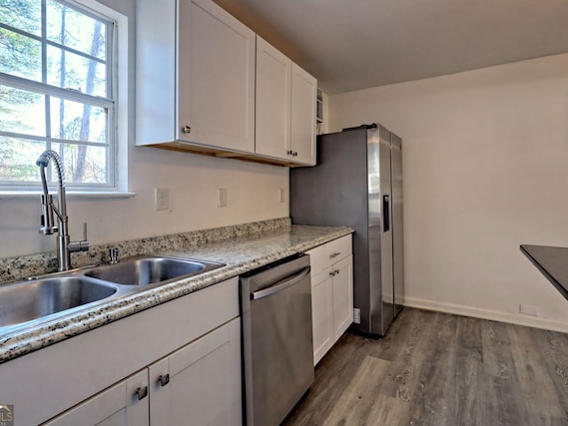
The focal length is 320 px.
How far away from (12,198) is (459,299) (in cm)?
344

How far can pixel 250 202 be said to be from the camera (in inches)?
93.7

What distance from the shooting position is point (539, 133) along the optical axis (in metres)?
2.79

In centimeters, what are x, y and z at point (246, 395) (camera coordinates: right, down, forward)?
(-16, 75, 130)

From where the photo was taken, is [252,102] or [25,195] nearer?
[25,195]

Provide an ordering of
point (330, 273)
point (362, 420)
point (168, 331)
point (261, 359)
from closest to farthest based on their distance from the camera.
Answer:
1. point (168, 331)
2. point (261, 359)
3. point (362, 420)
4. point (330, 273)

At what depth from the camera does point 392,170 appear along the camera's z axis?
2831mm

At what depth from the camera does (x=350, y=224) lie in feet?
8.55

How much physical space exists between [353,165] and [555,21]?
62.6 inches

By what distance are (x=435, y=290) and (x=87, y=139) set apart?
3185mm

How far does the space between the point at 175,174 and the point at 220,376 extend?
3.49 feet

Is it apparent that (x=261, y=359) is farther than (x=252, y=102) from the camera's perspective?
No

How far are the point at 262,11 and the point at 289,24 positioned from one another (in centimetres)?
23

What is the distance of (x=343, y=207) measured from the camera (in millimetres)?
2641

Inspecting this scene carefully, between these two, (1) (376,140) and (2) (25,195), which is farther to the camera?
(1) (376,140)

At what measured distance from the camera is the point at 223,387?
3.91 ft

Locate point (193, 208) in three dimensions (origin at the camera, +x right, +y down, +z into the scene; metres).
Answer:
(-0.54, -0.03, 1.84)

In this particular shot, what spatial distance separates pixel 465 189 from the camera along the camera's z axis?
3.05m

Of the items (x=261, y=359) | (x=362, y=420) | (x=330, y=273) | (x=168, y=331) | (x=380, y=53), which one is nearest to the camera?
(x=168, y=331)

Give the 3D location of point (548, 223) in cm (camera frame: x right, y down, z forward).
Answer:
(221, 9, 277)

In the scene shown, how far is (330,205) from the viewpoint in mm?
2701

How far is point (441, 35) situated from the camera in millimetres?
2345

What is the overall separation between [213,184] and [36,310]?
3.79 ft
